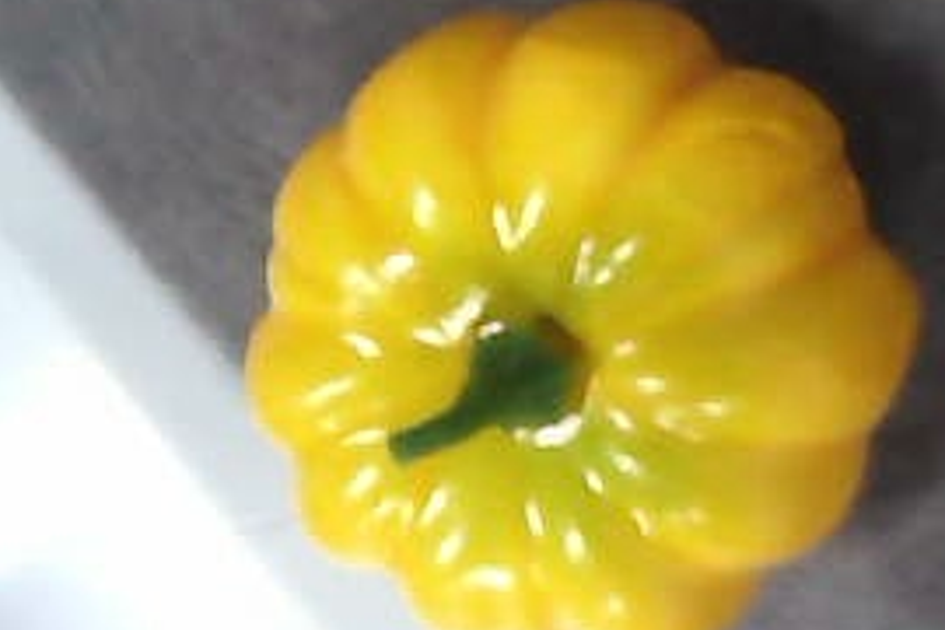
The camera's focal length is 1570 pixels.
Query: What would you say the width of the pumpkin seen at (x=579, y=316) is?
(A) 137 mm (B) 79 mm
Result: (B) 79 mm
